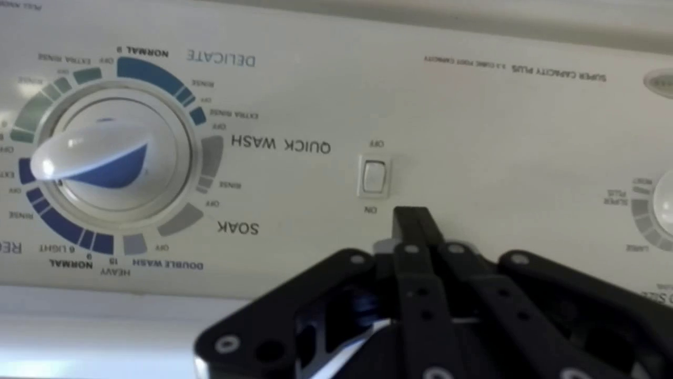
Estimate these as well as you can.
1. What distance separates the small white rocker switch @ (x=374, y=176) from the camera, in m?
Roughly 0.187 metres from the viewpoint.
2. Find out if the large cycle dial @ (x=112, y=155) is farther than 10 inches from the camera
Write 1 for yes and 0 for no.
0
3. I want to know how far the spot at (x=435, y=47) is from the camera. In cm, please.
Roughly 19.7 centimetres.
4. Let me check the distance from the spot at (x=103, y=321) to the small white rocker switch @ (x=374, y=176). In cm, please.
Somewhere around 13.6 centimetres.
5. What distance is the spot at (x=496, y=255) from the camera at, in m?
Close to 0.193 metres.
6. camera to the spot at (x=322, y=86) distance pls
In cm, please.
The spot at (x=322, y=86) sits about 18.9 centimetres away.
